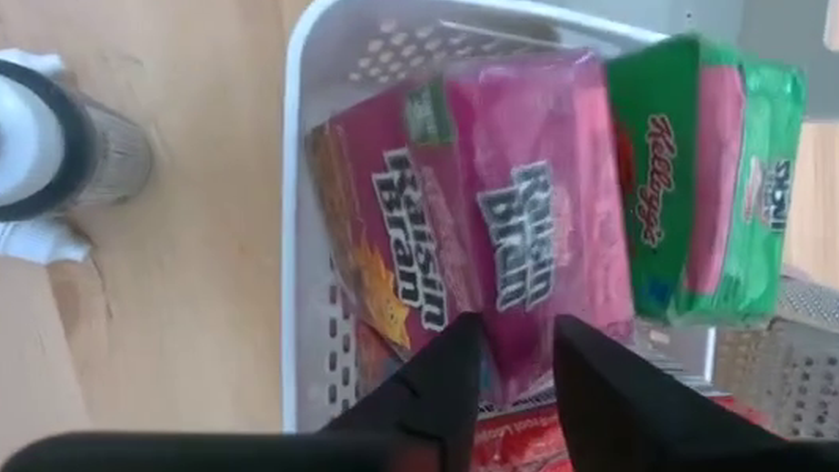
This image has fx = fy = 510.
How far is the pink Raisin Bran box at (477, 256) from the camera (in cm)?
9.8
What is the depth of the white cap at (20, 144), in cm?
10.4
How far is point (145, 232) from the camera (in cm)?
18.9
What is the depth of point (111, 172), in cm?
15.2
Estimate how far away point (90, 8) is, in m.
0.174
